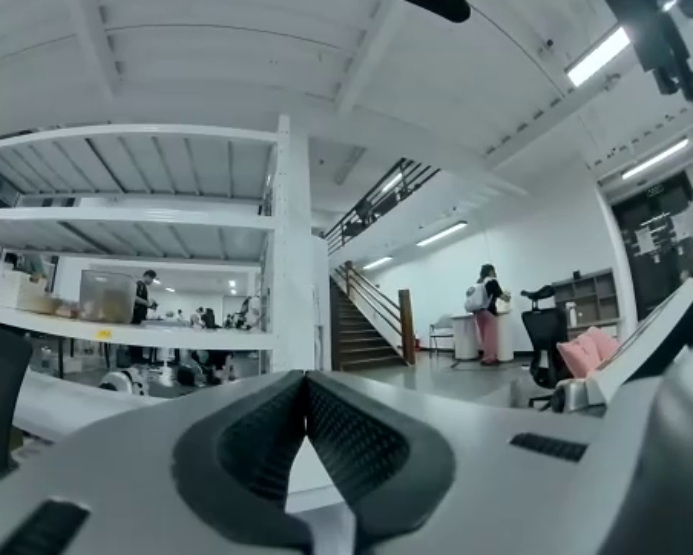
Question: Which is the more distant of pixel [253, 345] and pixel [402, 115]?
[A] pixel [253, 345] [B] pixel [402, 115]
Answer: [B] pixel [402, 115]

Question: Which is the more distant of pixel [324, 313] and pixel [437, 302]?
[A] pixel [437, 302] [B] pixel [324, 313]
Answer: [A] pixel [437, 302]

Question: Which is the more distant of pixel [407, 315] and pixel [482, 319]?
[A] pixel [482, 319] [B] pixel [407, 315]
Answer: [B] pixel [407, 315]

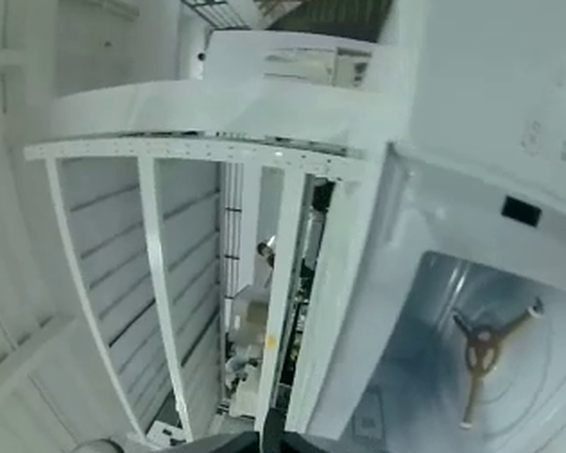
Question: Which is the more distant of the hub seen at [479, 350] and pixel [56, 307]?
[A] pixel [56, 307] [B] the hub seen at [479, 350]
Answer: [A] pixel [56, 307]

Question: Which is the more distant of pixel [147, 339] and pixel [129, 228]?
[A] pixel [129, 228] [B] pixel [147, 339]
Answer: [B] pixel [147, 339]

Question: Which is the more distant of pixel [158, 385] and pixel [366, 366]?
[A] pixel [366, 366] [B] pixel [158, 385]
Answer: [B] pixel [158, 385]

